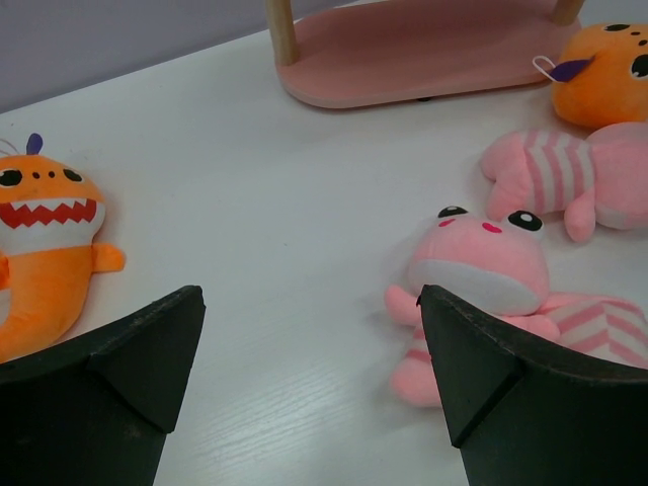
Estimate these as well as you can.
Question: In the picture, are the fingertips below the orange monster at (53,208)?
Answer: yes

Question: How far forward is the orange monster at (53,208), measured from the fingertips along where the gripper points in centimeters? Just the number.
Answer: 19.1

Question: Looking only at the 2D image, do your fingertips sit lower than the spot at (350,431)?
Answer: no

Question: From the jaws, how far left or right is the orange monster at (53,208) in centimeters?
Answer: 26.0 left

